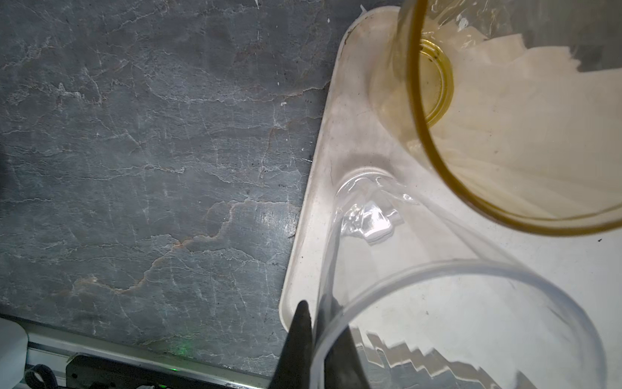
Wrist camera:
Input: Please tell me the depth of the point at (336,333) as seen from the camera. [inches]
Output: 3.0 in
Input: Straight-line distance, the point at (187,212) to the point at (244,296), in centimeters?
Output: 9.3 cm
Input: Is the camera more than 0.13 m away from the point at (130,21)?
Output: yes
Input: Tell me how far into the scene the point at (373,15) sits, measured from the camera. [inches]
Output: 6.5 in
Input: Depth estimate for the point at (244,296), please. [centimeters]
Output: 25.2 cm
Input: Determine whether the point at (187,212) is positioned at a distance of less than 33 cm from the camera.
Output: yes
